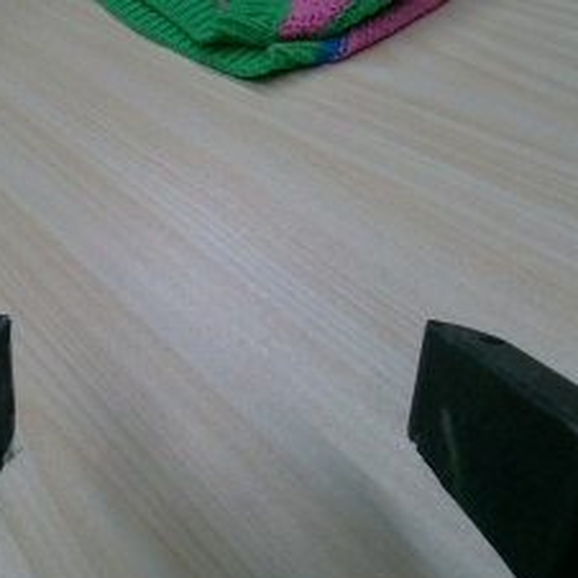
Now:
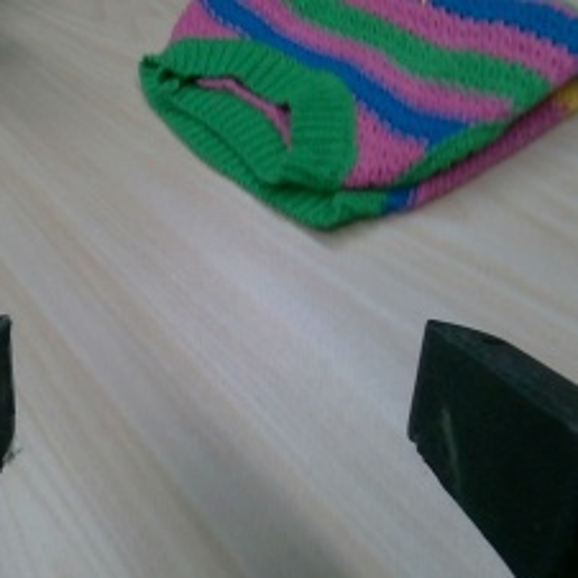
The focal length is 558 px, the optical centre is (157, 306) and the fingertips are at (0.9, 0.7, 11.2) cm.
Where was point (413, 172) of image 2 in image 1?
[344, 15]
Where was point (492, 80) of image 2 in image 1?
out of view
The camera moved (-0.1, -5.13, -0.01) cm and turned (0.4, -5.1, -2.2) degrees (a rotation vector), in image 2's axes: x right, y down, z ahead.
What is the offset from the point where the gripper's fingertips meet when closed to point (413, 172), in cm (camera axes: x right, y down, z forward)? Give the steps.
In image 1: (344, 15)
Lens distortion: small
Corrected for the turn = (344, 15) rotated by (-0.4, 5.1, 2.2) degrees = (412, 18)
Shift in y = 18 - 172 = -154 px
Pixels from centre = 18 - 306 = -288 px
Depth = (focal length * move down - pixels from centre * move ahead) / shift = (558 * (-5.13) - (-288) * (-0.01)) / (-154) = (-2862.54 - 2.88) / (-154) = -2865.42 / (-154) = 18.6 cm
Right of the camera = (x - centre x) * depth / focal length = (413 - 157) * 18.6 / 558 = 8.5 cm
Down from the camera = (y - centre y) * depth / focal length = (172 - 306) * 18.6 / 558 = -4.5 cm
From the fingertips = (right, down, depth) - fingertips = (8.5, -4.5, 18.6) - (0.9, 0.7, 11.2) = (7.6, -5.2, 7.4) cm
Between the fingers? no
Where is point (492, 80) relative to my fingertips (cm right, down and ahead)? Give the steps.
In image 1: out of view, so can't triangulate
Depth: about 19.1 cm
Right of the camera = (x - centre x) * depth / focal length = (492 - 157) * 19.1 / 558 = 11.5 cm
Down from the camera = (y - centre y) * depth / focal length = (80 - 306) * 19.1 / 558 = -7.7 cm
From the fingertips = (right, down, depth) - fingertips = (11.5, -7.7, 19.1) - (0.9, 0.7, 11.2) = (10.6, -8.4, 7.9) cm
Between the fingers? no
